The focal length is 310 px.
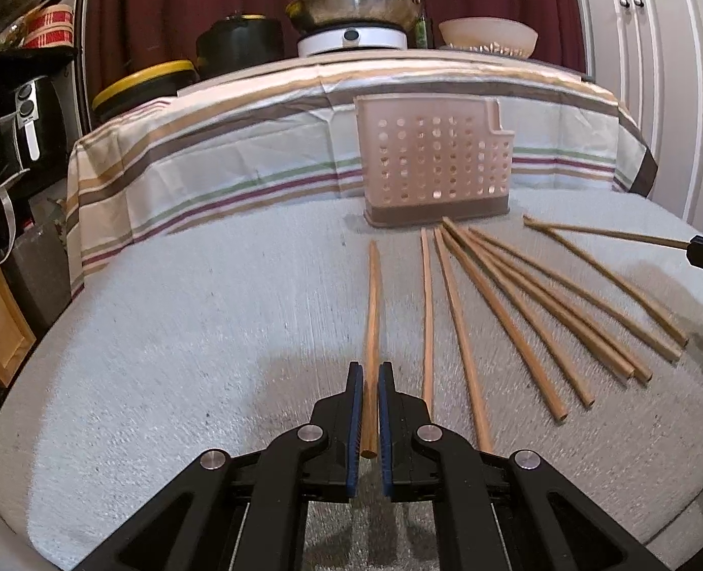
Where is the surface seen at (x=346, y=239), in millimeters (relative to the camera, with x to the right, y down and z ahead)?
(-5, -48, 326)

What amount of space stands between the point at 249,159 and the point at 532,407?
1.748 feet

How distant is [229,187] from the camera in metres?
0.52

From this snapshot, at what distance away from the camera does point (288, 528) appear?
0.04 meters

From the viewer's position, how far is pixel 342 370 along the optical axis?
17.8 cm

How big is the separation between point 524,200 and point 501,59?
35.7 cm

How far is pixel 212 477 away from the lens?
56mm

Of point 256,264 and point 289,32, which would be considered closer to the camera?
point 256,264

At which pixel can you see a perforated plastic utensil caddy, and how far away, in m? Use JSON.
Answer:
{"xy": [433, 163], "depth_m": 0.313}

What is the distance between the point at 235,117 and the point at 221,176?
11.1 centimetres

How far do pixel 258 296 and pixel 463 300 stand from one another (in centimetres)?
16.3

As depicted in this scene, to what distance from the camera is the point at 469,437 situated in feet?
0.43

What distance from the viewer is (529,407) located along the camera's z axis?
13.7 centimetres

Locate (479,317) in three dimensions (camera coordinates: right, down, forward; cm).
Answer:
(8.8, 2.2, 20.2)

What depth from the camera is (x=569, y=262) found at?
9.69 inches

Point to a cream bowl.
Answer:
[487,36]

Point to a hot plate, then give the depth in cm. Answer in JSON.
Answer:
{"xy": [328, 42], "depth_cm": 49.6}

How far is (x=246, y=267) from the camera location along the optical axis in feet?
0.99

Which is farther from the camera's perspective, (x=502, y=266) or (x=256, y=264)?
(x=256, y=264)

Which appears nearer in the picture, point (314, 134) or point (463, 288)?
point (463, 288)

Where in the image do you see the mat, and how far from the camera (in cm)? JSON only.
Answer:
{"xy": [167, 373], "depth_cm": 18.7}

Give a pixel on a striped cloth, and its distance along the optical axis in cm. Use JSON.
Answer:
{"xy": [218, 160], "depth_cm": 49.1}
